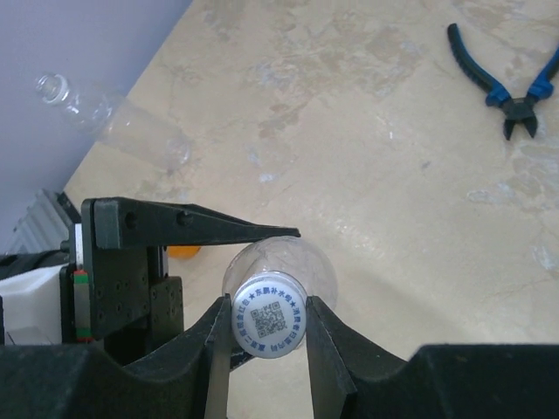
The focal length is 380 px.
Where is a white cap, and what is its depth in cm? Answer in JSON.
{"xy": [270, 318], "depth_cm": 13.4}
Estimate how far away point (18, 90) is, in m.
0.56
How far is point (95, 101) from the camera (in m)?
0.42
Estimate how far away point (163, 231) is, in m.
0.18
